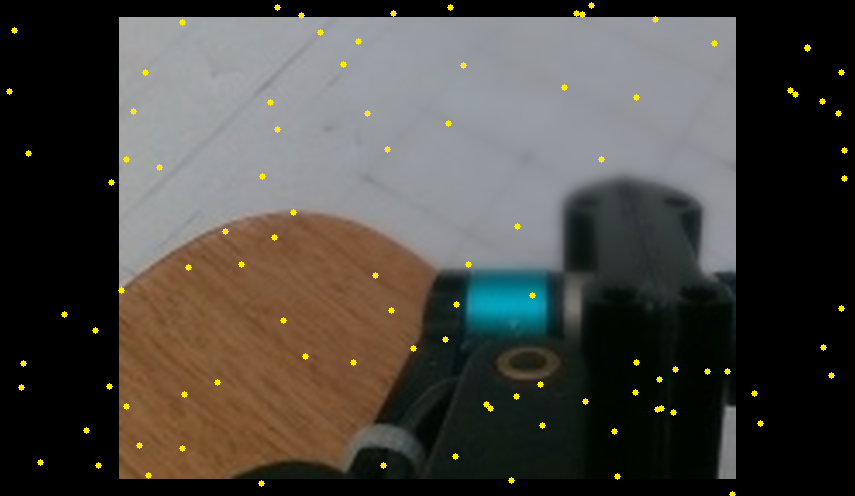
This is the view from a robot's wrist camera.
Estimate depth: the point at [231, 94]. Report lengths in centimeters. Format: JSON {"result_cm": 16}
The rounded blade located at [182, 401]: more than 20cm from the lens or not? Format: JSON {"result": false}
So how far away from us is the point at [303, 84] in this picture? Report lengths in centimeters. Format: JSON {"result_cm": 16}
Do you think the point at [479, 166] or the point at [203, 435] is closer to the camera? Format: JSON {"result": "point at [203, 435]"}
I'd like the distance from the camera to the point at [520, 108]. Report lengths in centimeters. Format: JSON {"result_cm": 15}
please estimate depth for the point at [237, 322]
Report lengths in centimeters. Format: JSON {"result_cm": 12}
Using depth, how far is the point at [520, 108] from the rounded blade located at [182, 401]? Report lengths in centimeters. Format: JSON {"result_cm": 8}
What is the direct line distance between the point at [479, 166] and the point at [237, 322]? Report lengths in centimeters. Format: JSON {"result_cm": 5}
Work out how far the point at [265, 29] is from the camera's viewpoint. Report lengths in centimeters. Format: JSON {"result_cm": 17}
